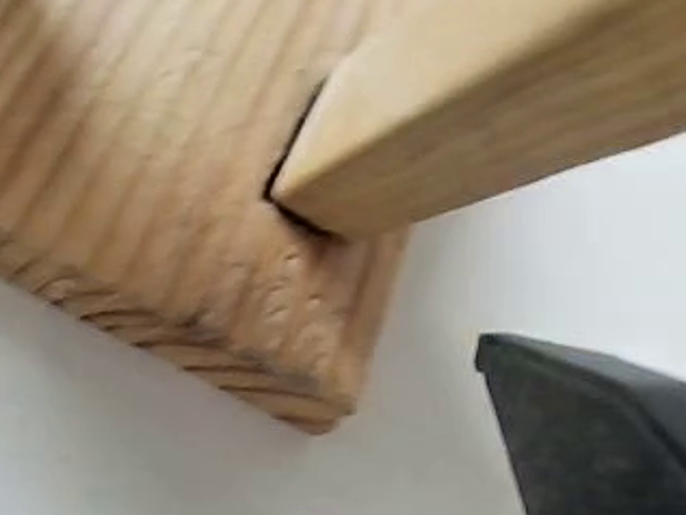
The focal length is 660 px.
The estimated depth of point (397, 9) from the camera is fifteen centimetres.
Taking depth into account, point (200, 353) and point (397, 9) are nine centimetres apart.
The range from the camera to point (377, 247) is thirteen centimetres.
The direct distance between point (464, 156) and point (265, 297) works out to four centimetres.
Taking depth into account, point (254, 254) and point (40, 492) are six centimetres apart.
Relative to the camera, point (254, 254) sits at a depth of eleven centimetres.
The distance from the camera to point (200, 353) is twelve centimetres.
